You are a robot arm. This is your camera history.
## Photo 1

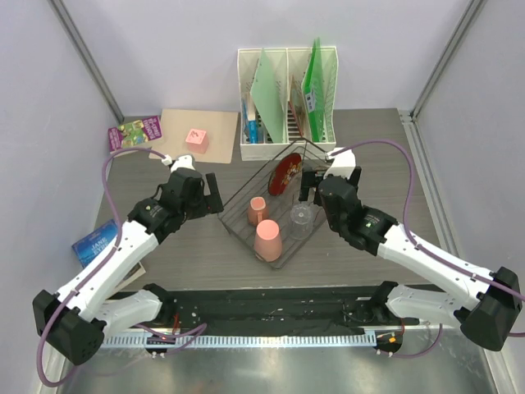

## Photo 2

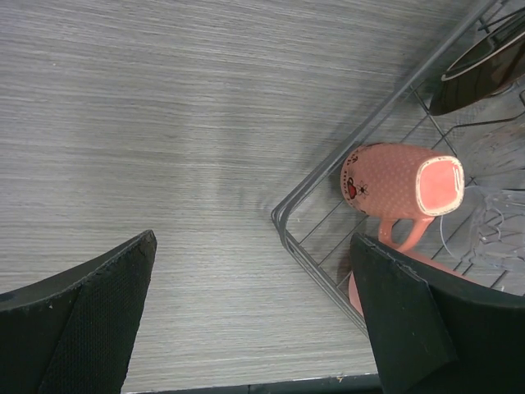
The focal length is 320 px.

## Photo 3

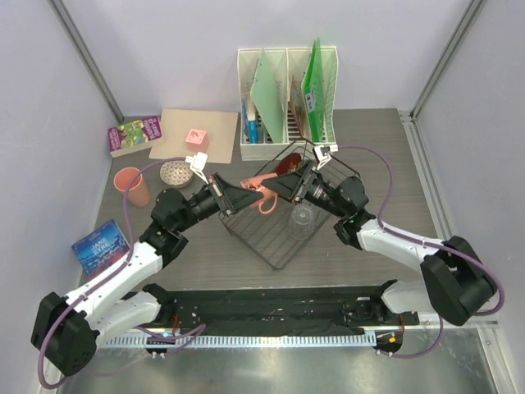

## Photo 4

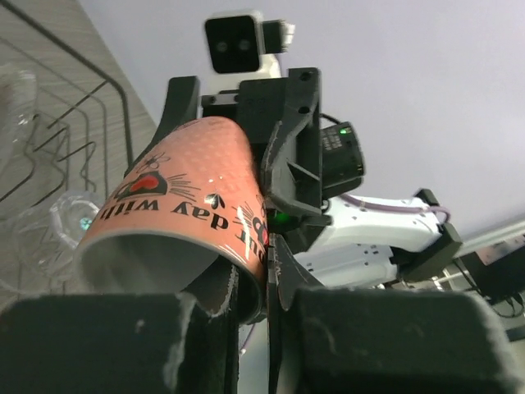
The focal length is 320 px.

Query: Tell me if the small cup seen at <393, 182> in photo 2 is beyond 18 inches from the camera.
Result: No
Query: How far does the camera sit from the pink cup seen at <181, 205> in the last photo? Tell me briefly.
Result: Approximately 4.2 inches.
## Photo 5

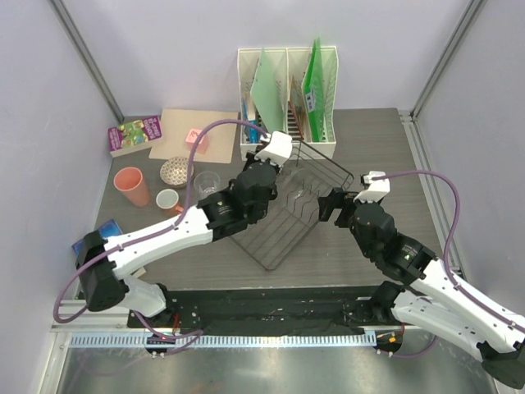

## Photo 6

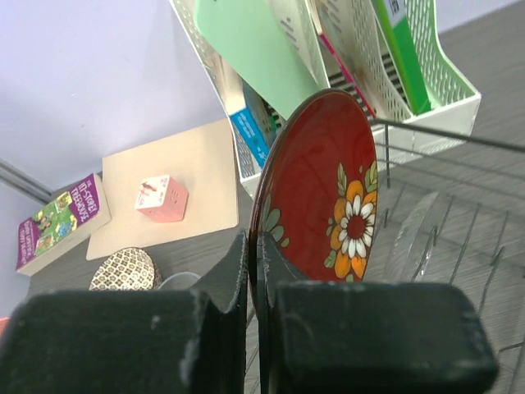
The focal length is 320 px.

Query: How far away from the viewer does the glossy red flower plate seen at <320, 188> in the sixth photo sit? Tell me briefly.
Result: Somewhere near 7.9 inches.
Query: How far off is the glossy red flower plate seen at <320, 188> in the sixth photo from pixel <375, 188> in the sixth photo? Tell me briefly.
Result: About 2.7 inches, straight-line.
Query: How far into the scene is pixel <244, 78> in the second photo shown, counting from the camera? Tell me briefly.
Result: The depth is 11.9 inches.
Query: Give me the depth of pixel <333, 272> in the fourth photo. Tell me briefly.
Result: Roughly 19.8 inches.
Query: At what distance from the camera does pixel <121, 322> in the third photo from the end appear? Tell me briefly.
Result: Roughly 1.3 inches.
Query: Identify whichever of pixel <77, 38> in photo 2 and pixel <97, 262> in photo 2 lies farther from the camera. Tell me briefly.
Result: Pixel <77, 38> in photo 2.
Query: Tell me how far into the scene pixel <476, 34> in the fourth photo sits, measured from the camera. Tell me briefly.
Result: Its depth is about 24.4 inches.
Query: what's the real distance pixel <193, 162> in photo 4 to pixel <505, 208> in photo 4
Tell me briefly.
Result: Roughly 33.1 inches.
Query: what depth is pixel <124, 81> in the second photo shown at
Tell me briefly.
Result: About 11.0 inches from the camera.
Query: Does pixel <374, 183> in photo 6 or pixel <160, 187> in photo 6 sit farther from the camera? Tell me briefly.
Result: Pixel <160, 187> in photo 6 is more distant.
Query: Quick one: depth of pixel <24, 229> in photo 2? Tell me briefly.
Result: It's 10.7 inches away.
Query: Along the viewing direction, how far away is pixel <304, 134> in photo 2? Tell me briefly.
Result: 12.6 inches.
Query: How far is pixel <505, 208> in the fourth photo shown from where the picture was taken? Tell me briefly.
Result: I'd say 28.8 inches.
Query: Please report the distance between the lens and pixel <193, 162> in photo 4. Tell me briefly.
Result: Around 5.1 inches.
